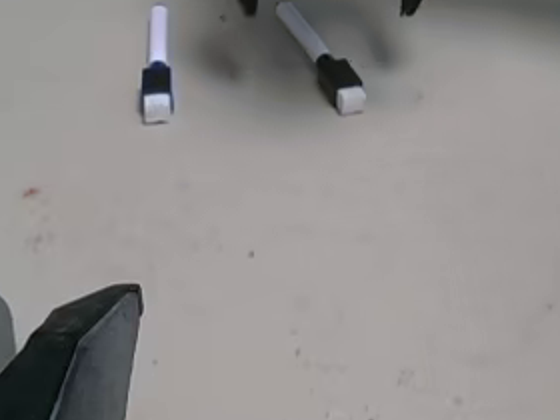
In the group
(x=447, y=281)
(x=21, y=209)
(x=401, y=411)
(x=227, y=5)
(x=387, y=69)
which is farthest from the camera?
(x=227, y=5)

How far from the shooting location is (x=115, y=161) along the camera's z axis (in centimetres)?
30.0

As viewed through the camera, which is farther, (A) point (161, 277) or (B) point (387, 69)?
(B) point (387, 69)

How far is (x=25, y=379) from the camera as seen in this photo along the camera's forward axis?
0.295 feet

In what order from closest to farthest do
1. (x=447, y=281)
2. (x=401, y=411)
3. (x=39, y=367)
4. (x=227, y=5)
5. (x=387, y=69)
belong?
(x=39, y=367), (x=401, y=411), (x=447, y=281), (x=387, y=69), (x=227, y=5)

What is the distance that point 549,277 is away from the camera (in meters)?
0.240

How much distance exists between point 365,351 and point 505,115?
0.485ft

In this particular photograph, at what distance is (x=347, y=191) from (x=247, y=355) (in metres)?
0.085

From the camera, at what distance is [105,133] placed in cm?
31.8

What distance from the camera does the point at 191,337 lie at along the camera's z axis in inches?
8.80

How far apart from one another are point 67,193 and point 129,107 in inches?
2.56

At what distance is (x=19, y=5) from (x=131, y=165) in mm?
184

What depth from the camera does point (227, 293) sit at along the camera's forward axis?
0.239m

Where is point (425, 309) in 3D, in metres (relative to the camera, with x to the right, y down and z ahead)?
(0.043, 0.029, 0.231)

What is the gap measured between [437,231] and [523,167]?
0.053 m

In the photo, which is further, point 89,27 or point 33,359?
point 89,27

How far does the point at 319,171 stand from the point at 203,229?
5.3 cm

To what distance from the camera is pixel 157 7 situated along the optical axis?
0.401 meters

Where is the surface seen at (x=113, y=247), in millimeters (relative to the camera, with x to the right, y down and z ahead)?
(-55, 12, 258)

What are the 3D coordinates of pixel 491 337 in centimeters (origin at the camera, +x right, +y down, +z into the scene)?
(6.0, 3.6, 22.0)

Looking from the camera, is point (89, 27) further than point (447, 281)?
Yes

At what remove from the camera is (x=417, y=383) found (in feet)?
0.680

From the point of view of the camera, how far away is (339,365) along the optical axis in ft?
0.700
